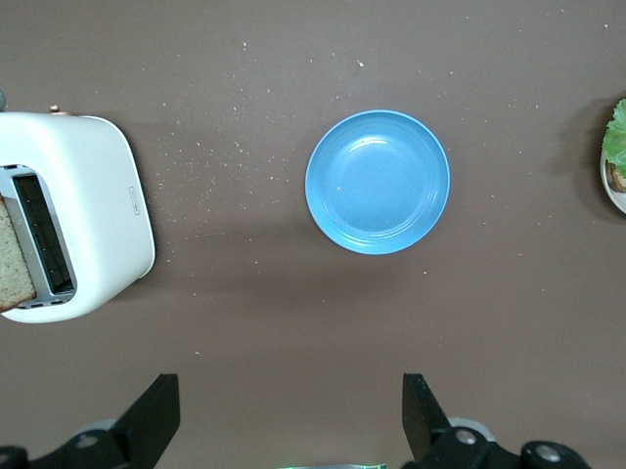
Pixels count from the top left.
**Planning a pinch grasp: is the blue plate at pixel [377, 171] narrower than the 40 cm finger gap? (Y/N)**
Y

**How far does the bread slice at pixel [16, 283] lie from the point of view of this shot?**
38.2 cm

